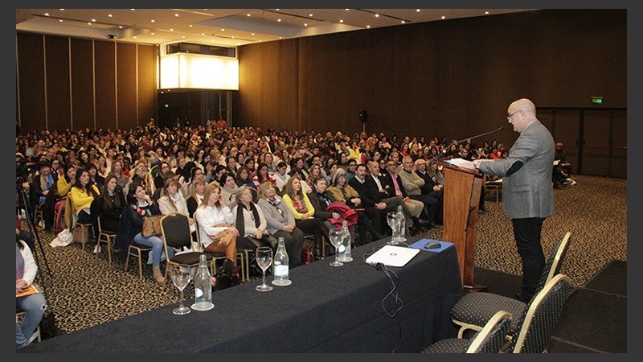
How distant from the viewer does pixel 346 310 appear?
9.75 feet

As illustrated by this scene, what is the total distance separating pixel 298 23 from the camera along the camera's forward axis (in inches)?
837

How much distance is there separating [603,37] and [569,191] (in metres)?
5.34

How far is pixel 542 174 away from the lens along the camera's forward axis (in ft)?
13.8

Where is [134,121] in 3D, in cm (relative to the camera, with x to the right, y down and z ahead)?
(-821, -260, 2488)

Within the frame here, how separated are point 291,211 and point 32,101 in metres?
18.7

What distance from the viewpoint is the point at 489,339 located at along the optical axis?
2191 millimetres

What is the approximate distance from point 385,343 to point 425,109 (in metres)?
16.7

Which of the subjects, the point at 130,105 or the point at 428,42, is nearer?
the point at 428,42

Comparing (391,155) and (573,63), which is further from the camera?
(573,63)

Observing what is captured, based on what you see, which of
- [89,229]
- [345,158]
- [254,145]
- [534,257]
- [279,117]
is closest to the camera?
[534,257]

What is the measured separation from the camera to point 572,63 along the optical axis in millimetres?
16094

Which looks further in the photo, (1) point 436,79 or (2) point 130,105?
(2) point 130,105

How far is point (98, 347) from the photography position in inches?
90.5

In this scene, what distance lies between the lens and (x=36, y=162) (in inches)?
365

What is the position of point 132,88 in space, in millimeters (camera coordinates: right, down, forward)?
(-8200, -3987, 24531)

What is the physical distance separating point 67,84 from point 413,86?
13.5m

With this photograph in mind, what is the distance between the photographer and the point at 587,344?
4.13m

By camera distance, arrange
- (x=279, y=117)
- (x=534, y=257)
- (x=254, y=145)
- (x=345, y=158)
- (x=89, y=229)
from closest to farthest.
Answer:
(x=534, y=257) → (x=89, y=229) → (x=345, y=158) → (x=254, y=145) → (x=279, y=117)

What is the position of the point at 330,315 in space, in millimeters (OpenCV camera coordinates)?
(47, 680, 2861)

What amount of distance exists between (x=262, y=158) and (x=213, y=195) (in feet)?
17.0

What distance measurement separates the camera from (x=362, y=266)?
11.5 feet

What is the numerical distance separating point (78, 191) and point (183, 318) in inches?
210
